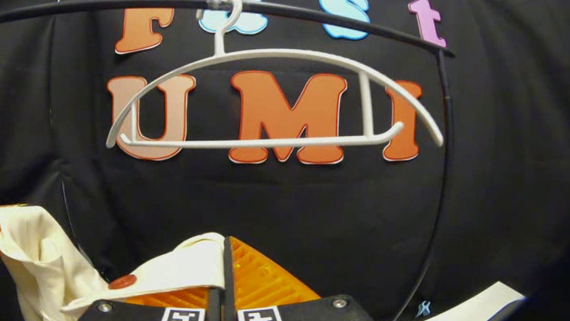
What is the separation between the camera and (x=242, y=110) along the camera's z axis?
82.2cm

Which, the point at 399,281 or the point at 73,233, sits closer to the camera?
the point at 73,233

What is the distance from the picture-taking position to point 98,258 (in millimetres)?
821

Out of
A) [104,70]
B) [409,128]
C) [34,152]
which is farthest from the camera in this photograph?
[409,128]

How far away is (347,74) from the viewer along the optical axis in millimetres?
879

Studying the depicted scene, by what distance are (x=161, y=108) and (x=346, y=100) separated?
2.132 feet

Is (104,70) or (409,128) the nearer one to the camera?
(104,70)

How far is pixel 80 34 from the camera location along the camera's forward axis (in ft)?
2.04

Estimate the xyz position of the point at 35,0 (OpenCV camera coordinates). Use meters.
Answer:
(-0.922, -0.683, 0.433)

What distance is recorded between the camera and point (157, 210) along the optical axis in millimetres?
820

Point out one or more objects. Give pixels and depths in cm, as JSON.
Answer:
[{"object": "black curved rail", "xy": [329, 18], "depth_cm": 31.2}]

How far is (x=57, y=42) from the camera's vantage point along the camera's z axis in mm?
556

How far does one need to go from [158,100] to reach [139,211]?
465 millimetres

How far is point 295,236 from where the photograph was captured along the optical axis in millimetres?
895

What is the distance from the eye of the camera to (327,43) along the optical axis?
842 millimetres

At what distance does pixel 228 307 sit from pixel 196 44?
0.87 meters

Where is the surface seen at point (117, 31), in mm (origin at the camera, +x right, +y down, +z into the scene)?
(-580, -519, 665)

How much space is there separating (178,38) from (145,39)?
122 millimetres
